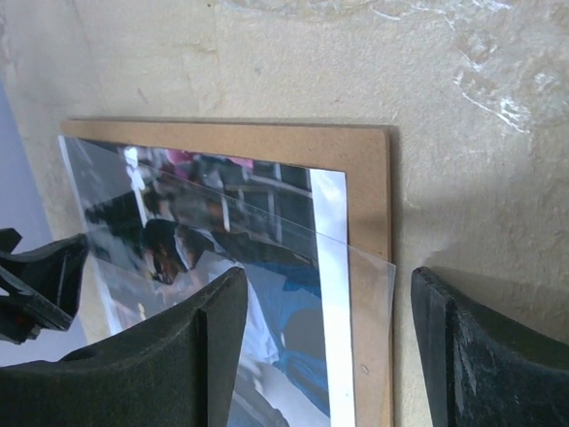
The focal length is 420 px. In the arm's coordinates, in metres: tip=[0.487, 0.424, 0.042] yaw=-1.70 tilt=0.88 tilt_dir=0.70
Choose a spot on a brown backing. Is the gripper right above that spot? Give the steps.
Brown backing: pixel (339, 148)
Going straight down, the gripper lands at: (359, 261)
Error right in the image ≈ -0.009 m
Error up in the image ≈ 0.042 m
Image right, in the arm's axes = (cos(yaw), sin(yaw)) = (cos(-1.70), sin(-1.70)) = (-0.129, -0.992)
Image up, in the arm's axes = (-sin(yaw), cos(yaw)) = (0.992, -0.129)
Move = error right × image right + error up × image up = -0.009 × (-0.129, -0.992) + 0.042 × (0.992, -0.129) = (0.043, 0.004) m
New position = tip + move = (0.487, 0.424) + (0.043, 0.004) = (0.530, 0.428) m
Distance to move = √(0.043² + 0.004²) = 0.043 m
Lined up (within 0.02 m)? 0.043 ≥ 0.02, so no
